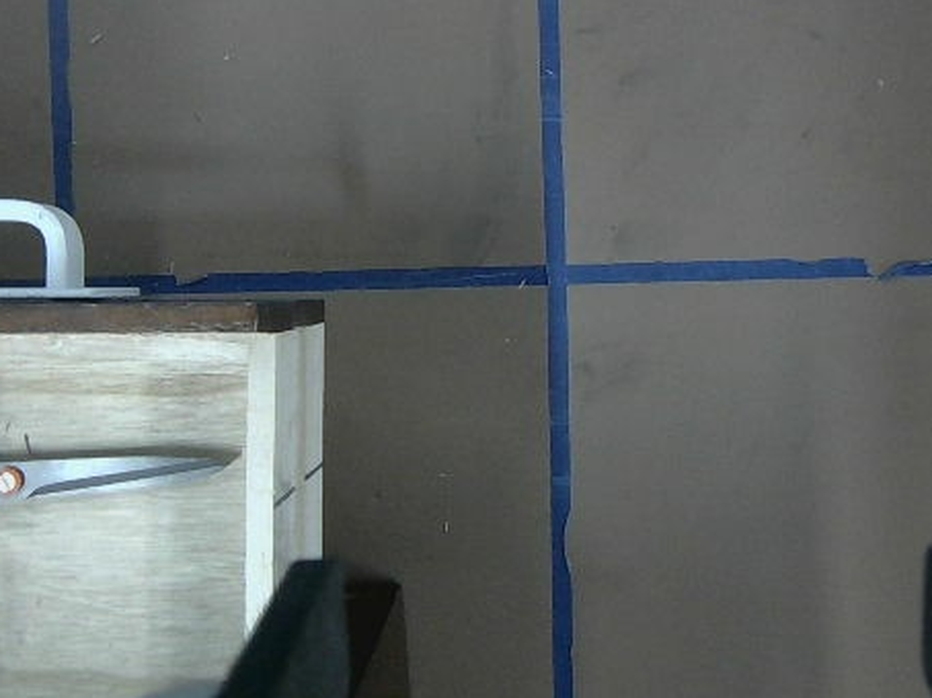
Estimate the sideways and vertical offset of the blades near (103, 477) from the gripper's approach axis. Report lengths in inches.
left by 7.1 inches, down by 2.2 inches
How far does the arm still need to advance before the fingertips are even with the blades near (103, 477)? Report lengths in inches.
approximately 7.3 inches
